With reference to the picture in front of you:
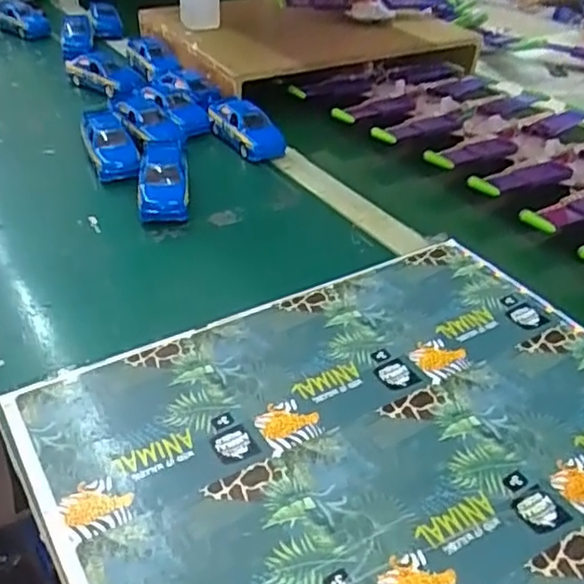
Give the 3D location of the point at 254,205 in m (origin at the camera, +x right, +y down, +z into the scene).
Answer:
(-0.043, -0.095, 0.718)

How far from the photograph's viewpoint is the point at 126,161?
73.8 centimetres

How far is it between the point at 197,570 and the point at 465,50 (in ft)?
3.05

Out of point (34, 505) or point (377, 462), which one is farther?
point (377, 462)

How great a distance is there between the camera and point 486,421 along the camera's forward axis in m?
0.48

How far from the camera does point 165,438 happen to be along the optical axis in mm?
446

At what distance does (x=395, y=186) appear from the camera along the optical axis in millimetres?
866

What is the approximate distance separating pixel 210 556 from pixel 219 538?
0.52 inches

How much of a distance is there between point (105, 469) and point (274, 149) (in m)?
0.51

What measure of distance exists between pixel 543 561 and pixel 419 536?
7.3 centimetres

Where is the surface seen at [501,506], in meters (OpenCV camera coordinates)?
(0.135, 0.140, 0.423)

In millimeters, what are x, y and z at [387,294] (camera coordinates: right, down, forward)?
(87, 3, 597)

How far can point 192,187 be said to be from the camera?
2.458ft

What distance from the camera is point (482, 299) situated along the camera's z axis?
59.5cm

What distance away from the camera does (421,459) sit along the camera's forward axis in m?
0.45

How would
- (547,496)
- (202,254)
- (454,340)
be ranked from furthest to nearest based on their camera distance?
(202,254) > (454,340) > (547,496)

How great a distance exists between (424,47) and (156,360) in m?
0.75

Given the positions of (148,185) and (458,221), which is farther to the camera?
(458,221)

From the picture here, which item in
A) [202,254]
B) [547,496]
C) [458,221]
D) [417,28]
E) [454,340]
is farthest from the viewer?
[417,28]

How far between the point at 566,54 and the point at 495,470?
2.943 ft

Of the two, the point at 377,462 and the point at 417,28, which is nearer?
the point at 377,462

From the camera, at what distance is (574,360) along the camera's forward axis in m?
0.54

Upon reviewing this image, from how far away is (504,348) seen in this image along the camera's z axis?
54.8 cm
